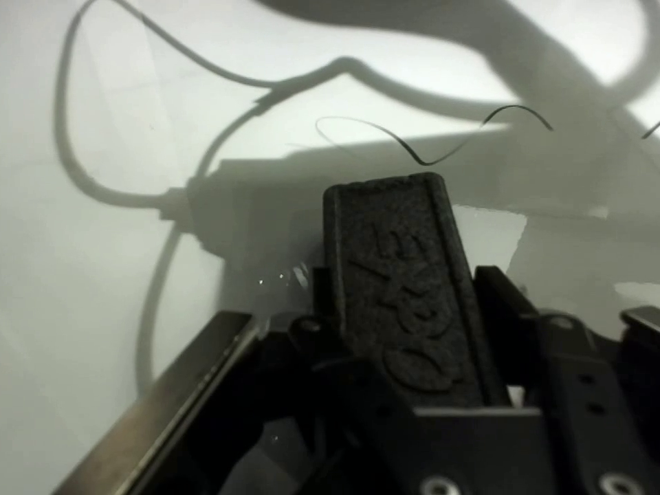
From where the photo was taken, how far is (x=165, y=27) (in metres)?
0.392

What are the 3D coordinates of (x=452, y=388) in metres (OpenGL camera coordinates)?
(0.032, -0.037, -0.134)

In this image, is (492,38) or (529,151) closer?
(529,151)

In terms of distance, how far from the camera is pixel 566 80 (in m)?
0.328

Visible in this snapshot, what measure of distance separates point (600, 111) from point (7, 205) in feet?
1.142

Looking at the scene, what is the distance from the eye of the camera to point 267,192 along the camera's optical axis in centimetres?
27.6

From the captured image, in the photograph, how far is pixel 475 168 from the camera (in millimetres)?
285

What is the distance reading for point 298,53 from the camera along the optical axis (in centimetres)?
36.5

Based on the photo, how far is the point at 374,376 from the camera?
9.7 centimetres

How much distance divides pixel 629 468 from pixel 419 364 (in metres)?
0.068

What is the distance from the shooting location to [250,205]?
271 mm

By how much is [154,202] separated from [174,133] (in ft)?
0.196

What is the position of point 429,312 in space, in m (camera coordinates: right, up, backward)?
(0.029, -0.019, -0.150)

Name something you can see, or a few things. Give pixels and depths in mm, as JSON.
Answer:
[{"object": "dark grey block", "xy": [396, 275], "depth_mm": 160}]

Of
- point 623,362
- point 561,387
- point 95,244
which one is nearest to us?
point 561,387

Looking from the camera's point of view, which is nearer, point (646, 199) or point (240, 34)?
point (646, 199)

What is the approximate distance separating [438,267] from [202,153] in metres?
0.186

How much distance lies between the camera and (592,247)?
0.251 metres
